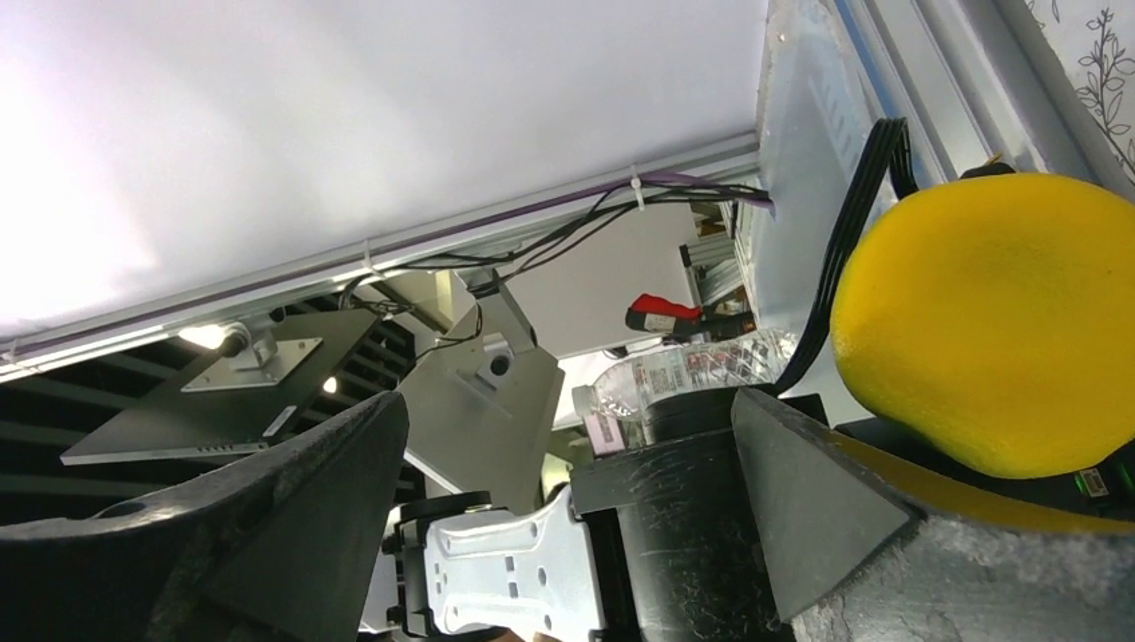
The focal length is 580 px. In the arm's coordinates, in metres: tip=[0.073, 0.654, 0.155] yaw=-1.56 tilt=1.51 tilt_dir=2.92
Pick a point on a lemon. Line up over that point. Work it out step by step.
Lemon: at (983, 310)
Spot straight below the gripper: (892, 334)
Error right in the image ≈ -0.005 m, after correcting for the viewing angle (in raw pixels, the point is right of the landing spot)
Error up in the image ≈ 0.003 m
Image right, in the arm's axes = (cos(yaw), sin(yaw)) = (cos(-1.56), sin(-1.56)) = (0.011, -1.000)
Image up, in the arm's axes = (-sin(yaw), cos(yaw)) = (1.000, 0.011)
Move = error right × image right + error up × image up = -0.005 × (0.011, -1.000) + 0.003 × (1.000, 0.011) = (0.003, 0.005) m
New position = tip + move = (0.073, 0.654) + (0.003, 0.005) = (0.076, 0.659) m
Length of the move = √(0.003² + 0.005²) = 0.006 m
Lined up already (within 0.02 m)? 0.006 < 0.02, so yes
